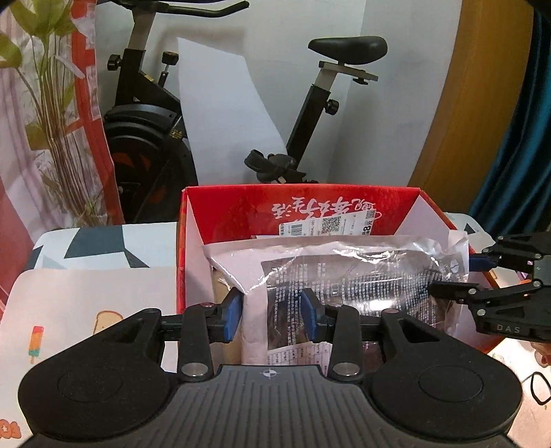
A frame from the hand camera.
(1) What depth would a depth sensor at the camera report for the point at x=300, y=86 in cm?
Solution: 93
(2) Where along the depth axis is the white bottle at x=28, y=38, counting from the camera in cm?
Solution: not found
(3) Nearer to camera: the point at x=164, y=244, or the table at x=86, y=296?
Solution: table at x=86, y=296
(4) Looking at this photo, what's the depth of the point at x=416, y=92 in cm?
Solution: 60
